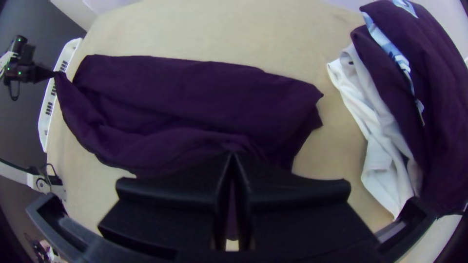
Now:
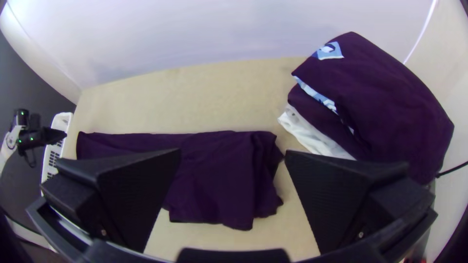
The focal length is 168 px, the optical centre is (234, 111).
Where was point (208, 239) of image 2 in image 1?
hidden
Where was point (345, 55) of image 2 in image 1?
[419, 17]
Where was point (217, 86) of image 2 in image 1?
[252, 14]
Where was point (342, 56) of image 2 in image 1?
[416, 16]
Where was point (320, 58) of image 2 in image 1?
[397, 5]
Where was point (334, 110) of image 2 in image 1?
[407, 72]
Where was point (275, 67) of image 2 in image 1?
[327, 12]
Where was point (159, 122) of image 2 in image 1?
[170, 44]
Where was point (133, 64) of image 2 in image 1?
out of view
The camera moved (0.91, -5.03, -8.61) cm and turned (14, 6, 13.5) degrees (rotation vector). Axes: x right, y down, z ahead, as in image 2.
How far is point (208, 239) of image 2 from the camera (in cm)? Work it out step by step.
In image 1: hidden, so can't triangulate
Depth ≈ 24.4 cm
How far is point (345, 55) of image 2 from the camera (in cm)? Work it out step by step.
In image 1: (419, 17)
Lens distortion: too large to triangulate
Depth ≈ 21.4 cm
